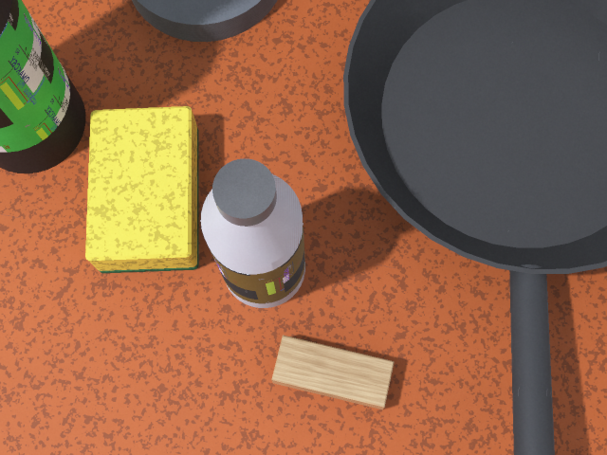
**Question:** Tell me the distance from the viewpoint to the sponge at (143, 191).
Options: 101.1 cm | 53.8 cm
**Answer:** 53.8 cm

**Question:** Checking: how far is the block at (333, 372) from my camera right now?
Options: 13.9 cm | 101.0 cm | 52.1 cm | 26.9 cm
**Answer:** 52.1 cm

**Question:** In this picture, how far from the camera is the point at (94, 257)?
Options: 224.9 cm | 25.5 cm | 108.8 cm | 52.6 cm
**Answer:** 52.6 cm

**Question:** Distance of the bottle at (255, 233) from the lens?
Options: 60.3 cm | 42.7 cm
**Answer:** 42.7 cm

